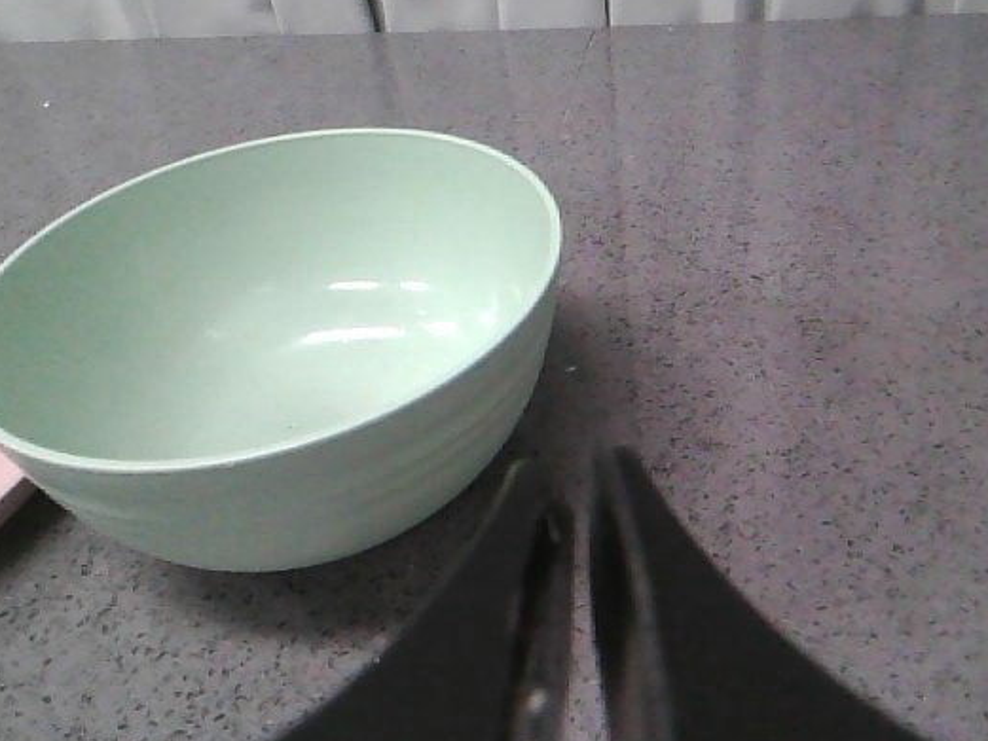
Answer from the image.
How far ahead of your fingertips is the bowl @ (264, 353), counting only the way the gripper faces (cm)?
26.1 cm
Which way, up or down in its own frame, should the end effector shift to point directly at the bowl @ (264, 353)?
Down
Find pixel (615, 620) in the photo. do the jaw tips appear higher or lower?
Higher
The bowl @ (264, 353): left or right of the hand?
Left
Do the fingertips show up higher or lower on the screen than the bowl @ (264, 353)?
Lower
